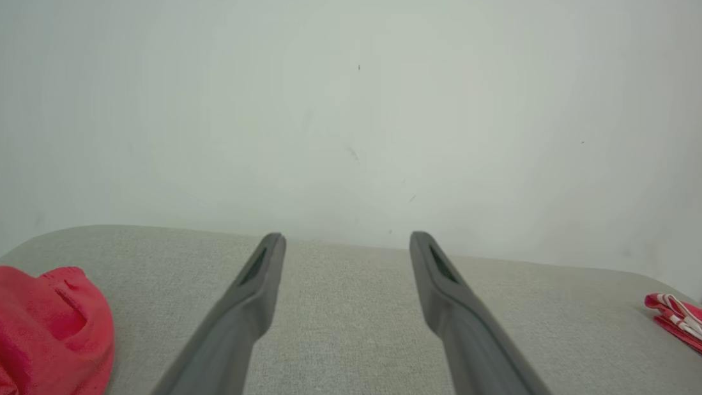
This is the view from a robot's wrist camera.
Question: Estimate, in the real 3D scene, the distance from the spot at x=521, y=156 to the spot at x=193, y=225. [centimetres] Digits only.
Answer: 74

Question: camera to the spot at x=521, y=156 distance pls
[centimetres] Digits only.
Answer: 73

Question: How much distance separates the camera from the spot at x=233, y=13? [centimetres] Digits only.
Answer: 51

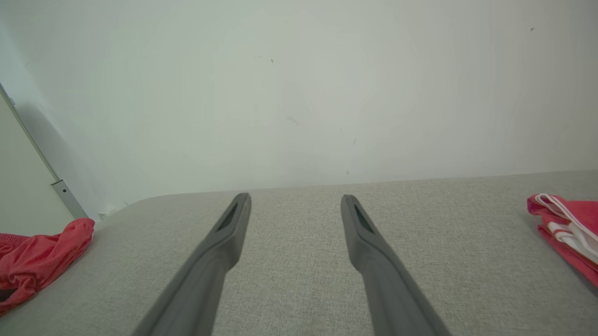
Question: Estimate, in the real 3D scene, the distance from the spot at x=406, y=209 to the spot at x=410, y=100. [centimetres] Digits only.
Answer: 35

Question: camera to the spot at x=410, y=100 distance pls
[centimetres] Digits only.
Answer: 55

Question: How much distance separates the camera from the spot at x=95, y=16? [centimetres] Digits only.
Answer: 64

